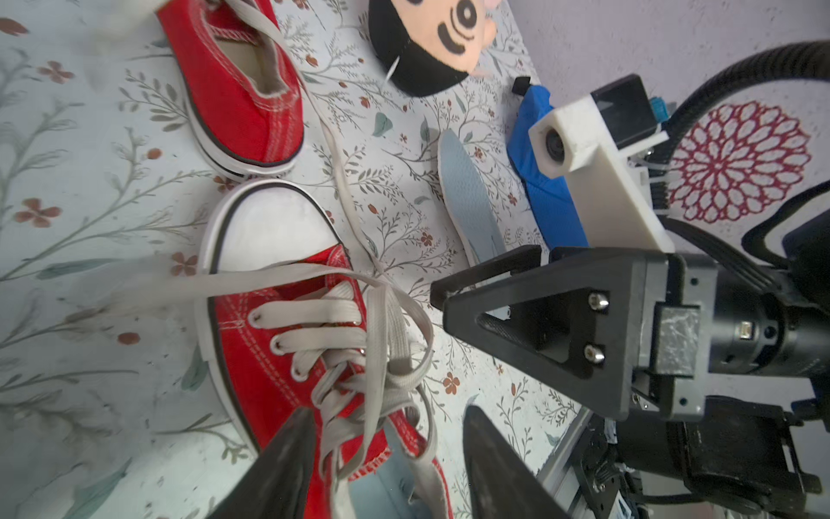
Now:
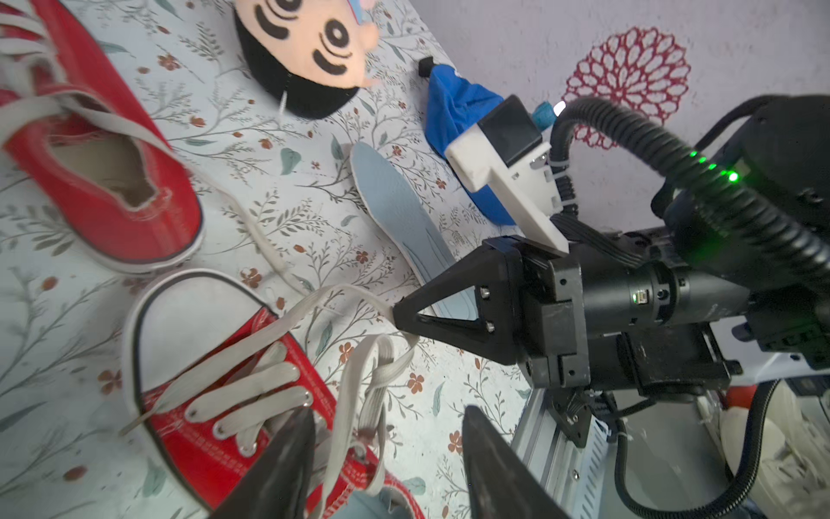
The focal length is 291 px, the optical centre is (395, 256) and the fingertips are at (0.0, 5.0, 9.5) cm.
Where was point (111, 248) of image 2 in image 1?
[222, 134]
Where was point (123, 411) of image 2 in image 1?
[188, 295]
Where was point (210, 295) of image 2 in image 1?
[300, 210]
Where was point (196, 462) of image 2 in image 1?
[245, 370]
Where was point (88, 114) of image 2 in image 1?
[239, 6]
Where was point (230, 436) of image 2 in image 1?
[286, 353]
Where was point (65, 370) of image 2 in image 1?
[146, 237]
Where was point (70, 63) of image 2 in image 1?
out of view
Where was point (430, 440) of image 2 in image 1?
[454, 448]
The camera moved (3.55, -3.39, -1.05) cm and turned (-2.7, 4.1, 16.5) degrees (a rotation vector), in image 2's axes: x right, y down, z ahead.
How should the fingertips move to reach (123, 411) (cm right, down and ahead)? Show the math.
Same point in image 1: (188, 295)
Lens distortion: small, but non-square pixels can throw off triangulation
Estimated depth ≈ 15.8 cm
Right of the camera ≈ -14.8 cm
Down from the camera ≈ 7.9 cm
Offset = (right, down, depth) - fingertips = (-14.8, 7.9, 15.8) - (0.0, 5.0, 9.5) = (-14.8, 2.9, 6.3) cm
Between the fingers? no
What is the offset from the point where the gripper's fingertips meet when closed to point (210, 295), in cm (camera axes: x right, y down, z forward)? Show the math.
Same point in image 1: (300, 210)
Lens distortion: small, but non-square pixels can throw off triangulation
Estimated depth ≈ 18.3 cm
Right of the camera ≈ -11.6 cm
Down from the camera ≈ 2.3 cm
Offset = (right, down, depth) - fingertips = (-11.6, 2.3, 18.3) - (0.0, 5.0, 9.5) = (-11.6, -2.7, 8.8) cm
Between the fingers? no
